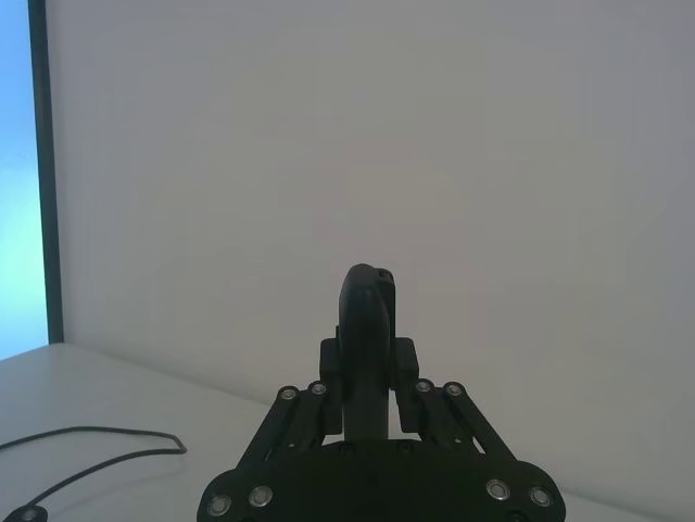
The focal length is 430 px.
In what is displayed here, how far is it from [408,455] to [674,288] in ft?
1.424

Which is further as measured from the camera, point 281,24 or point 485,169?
point 281,24

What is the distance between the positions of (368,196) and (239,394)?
0.366 metres

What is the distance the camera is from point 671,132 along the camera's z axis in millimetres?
394

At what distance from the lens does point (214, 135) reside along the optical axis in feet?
1.917

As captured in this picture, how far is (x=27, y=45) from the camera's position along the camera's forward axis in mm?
674

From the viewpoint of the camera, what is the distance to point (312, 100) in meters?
0.522

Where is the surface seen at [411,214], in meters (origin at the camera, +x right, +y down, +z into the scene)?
(0.077, -0.055, 0.502)

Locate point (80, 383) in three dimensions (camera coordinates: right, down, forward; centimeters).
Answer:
(-39.6, 18.3, 63.6)

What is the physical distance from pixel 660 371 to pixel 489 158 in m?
0.282

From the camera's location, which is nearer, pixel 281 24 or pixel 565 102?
pixel 565 102

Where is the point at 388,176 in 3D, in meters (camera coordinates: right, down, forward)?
(0.051, -0.099, 0.503)

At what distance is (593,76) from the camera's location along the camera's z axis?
40.8 cm

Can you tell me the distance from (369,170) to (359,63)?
0.121 meters

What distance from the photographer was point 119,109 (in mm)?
640

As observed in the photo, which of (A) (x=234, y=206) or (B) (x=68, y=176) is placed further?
(B) (x=68, y=176)

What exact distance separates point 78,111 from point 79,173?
0.319 ft

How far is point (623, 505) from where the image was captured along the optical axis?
466 millimetres

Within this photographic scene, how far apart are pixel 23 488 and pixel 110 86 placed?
538 millimetres

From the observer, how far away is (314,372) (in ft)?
1.950

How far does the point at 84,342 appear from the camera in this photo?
0.773 meters

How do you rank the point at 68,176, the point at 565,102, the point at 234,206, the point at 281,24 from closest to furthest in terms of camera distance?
1. the point at 565,102
2. the point at 281,24
3. the point at 234,206
4. the point at 68,176

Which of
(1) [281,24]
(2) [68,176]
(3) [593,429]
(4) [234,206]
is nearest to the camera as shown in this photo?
(3) [593,429]
